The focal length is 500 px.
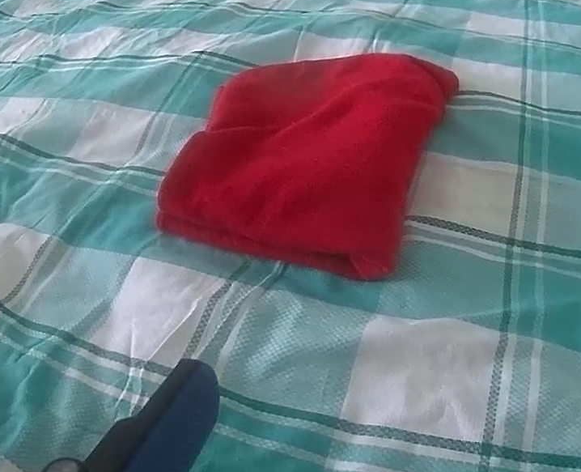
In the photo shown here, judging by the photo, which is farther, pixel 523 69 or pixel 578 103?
pixel 523 69

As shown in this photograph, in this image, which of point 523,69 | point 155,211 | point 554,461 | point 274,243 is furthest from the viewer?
point 523,69

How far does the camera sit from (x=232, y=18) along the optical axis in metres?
0.61

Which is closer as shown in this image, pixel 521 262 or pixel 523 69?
pixel 521 262

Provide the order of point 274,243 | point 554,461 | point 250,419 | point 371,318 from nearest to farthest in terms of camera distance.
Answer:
point 554,461 < point 250,419 < point 371,318 < point 274,243

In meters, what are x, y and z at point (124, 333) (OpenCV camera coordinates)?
(-0.108, 0.060, 0.302)

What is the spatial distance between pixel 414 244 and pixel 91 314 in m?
0.23

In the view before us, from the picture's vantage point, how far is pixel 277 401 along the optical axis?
10.16 inches

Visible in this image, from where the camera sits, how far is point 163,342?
0.29m

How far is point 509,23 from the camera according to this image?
56.0cm

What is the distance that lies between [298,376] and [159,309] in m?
0.10

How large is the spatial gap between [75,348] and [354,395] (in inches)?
7.03

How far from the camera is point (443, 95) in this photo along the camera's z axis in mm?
419

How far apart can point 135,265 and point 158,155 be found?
0.13 metres

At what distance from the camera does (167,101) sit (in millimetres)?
477

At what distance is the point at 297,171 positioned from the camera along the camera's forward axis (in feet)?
1.09

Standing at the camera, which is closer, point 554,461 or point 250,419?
point 554,461

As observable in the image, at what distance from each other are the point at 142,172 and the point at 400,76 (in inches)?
9.43

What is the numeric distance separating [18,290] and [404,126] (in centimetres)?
32.1

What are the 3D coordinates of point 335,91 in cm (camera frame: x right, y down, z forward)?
(3.7, -12.9, 43.3)

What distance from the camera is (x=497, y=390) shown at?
24.0 cm

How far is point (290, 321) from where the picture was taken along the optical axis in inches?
11.53

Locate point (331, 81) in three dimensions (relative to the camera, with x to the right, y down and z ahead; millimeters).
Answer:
(34, -142, 445)
